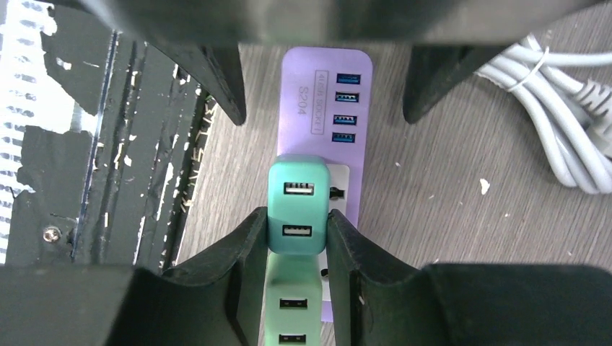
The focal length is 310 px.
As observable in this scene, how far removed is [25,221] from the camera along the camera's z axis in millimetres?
210

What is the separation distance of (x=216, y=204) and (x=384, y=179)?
116 mm

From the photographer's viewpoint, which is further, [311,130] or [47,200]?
[47,200]

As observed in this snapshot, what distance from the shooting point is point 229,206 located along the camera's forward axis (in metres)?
0.215

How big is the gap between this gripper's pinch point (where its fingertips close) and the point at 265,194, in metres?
0.069

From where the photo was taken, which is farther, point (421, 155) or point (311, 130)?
point (421, 155)

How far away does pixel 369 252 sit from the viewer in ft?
0.295

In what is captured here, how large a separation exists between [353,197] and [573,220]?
166mm

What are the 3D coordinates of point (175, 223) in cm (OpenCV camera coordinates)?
(-8.8, 3.2, 21.7)

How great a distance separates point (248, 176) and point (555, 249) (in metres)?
0.223

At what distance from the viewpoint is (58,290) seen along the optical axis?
0.032 metres

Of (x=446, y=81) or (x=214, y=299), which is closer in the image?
(x=214, y=299)

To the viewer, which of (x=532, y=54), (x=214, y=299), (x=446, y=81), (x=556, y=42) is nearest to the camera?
(x=214, y=299)

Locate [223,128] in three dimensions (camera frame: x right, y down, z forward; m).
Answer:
(-0.052, -0.032, 0.208)

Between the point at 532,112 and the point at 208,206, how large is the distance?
20.9 cm

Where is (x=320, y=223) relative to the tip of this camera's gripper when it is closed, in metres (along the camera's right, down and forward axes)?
(0.011, 0.002, -0.017)

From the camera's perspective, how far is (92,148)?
8.07 inches

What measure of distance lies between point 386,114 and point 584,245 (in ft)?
0.562

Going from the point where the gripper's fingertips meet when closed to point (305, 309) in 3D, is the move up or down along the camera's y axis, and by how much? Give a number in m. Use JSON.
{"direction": "down", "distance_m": 0.042}

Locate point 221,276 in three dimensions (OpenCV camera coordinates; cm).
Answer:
(-1.8, 2.2, 6.9)

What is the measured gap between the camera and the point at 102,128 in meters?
0.205

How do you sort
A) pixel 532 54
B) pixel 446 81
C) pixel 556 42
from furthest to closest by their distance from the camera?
pixel 556 42 → pixel 532 54 → pixel 446 81

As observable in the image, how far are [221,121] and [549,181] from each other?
228mm

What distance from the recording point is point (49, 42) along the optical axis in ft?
0.641

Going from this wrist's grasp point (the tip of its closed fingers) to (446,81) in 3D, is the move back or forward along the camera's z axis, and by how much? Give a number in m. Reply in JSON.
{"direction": "back", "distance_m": 0.018}

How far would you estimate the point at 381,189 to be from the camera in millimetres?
214

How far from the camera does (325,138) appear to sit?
174 mm
